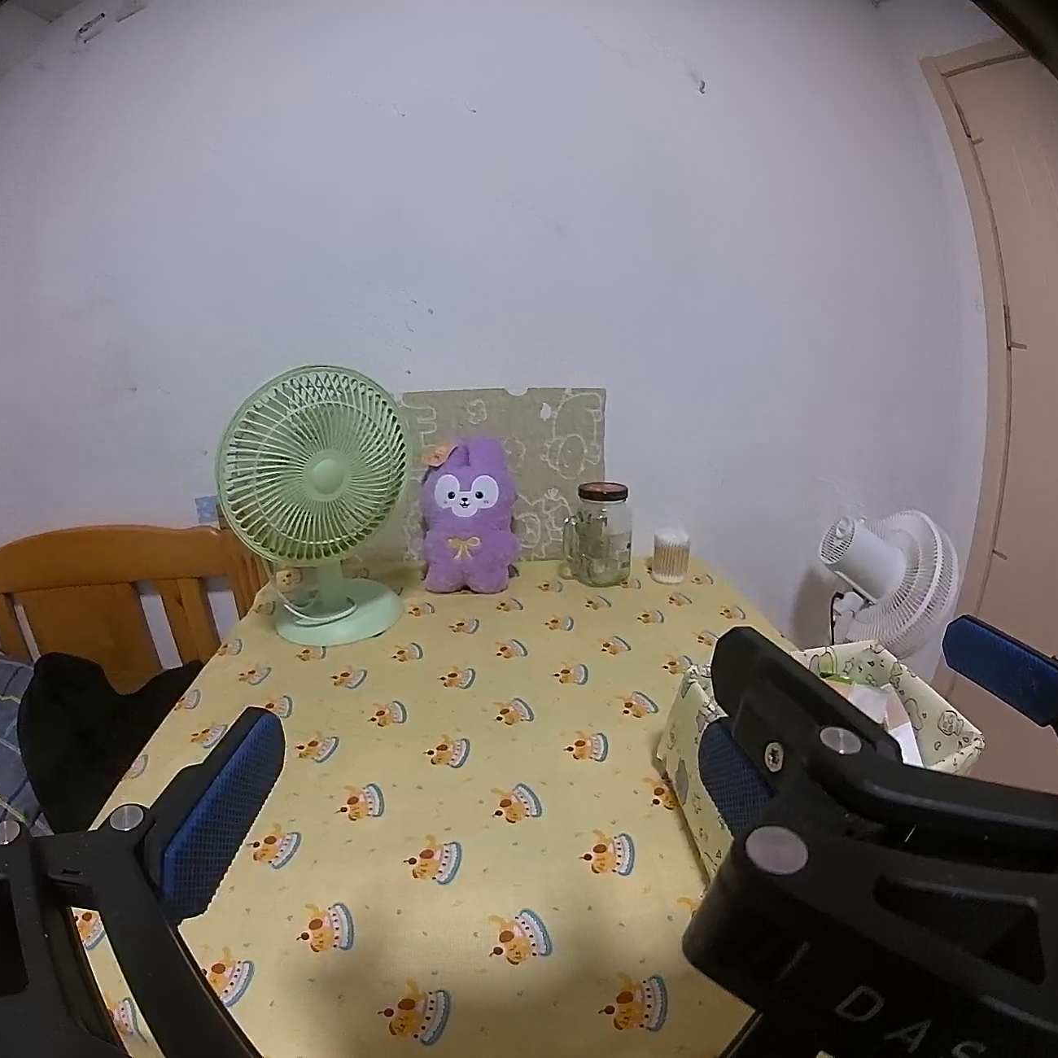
[request] Which way, right or left in the camera's view, would the green desk fan @ (x=316, y=496) move if kicked on the side turned away from the white floor fan @ (x=890, y=582)?
[reply] Right
[request] If sunlight bounced off a mirror at the white floor fan @ (x=890, y=582) and landed on the purple plush bunny, which way in the frame would the reflected light travel, right or left?
[reply] Left
